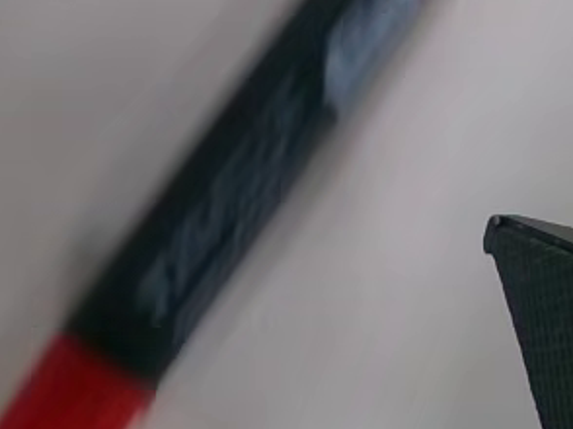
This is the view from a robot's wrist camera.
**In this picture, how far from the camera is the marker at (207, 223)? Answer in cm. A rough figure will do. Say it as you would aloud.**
Twelve centimetres

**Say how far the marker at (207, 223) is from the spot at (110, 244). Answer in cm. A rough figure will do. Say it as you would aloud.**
Two centimetres

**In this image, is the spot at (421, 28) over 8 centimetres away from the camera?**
Yes

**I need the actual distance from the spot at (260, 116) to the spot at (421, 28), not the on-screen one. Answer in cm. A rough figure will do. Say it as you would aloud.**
Four centimetres

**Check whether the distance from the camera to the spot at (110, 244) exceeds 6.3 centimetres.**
Yes

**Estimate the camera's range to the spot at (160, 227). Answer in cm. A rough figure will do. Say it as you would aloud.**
Twelve centimetres

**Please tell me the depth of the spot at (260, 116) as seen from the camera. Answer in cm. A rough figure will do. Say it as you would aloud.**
Thirteen centimetres

